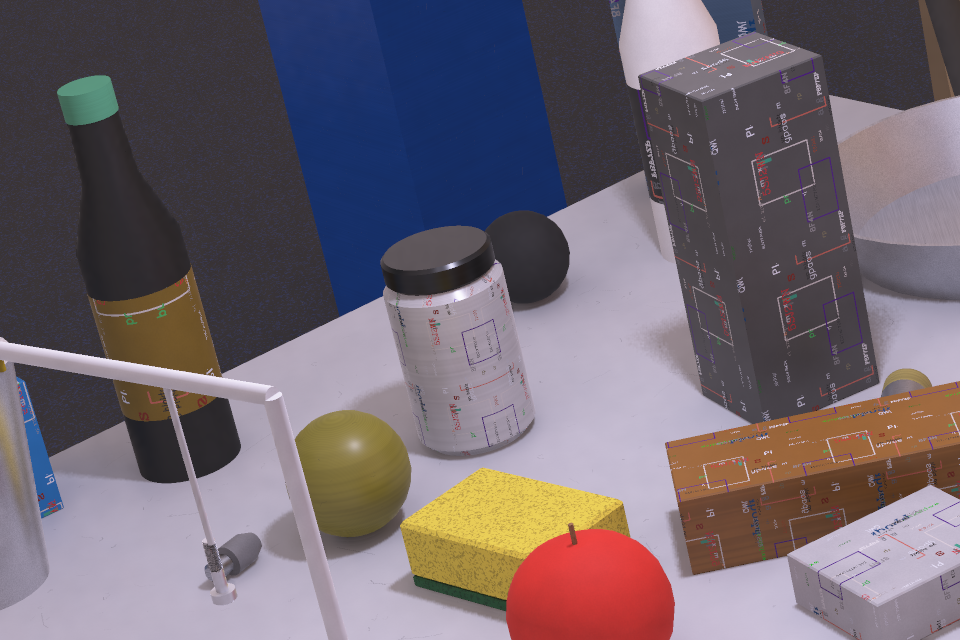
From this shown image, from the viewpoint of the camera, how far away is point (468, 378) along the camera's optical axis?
152.8 cm

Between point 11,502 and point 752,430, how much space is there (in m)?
0.372

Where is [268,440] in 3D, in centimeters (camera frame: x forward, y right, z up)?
(162.8, -12.2, -6.9)

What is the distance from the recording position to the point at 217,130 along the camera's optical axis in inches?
193.83

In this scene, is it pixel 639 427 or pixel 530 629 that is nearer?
pixel 530 629

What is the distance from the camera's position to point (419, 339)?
1.523 meters

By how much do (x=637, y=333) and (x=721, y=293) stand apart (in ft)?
0.559

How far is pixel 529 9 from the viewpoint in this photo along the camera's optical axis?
5.174 m

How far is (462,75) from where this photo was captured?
3.689m

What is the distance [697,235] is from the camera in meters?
1.488

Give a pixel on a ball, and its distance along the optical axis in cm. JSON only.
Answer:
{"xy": [529, 254], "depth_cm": 169.4}

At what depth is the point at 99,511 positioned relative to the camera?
5.215ft

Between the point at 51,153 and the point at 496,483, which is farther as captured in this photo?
the point at 51,153

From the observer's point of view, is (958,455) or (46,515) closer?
(958,455)

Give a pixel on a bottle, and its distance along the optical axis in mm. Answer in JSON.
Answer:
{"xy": [143, 292], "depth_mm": 1556}

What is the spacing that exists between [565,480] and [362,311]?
0.311m

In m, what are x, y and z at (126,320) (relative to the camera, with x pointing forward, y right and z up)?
(1.563, -0.195, 0.000)

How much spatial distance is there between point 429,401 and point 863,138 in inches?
14.55

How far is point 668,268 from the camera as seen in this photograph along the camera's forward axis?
1731 mm
